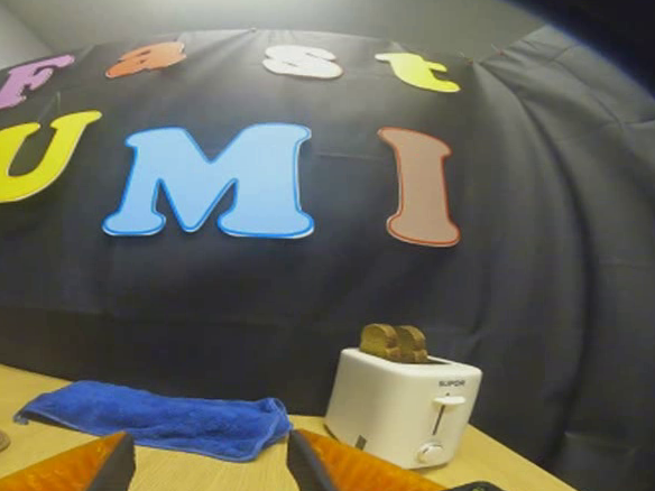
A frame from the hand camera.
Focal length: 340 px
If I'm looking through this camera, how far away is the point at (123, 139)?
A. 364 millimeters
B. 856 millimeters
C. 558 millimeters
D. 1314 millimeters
C

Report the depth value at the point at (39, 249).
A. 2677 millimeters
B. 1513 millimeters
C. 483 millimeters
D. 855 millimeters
C

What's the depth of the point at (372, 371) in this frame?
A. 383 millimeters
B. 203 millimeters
A

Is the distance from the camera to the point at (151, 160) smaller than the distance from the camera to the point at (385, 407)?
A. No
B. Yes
A

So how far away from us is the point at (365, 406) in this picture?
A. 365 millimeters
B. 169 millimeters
A

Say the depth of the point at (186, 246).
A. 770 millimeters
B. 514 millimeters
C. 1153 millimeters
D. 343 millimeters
B

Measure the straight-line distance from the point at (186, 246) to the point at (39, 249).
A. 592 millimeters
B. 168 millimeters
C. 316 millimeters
C

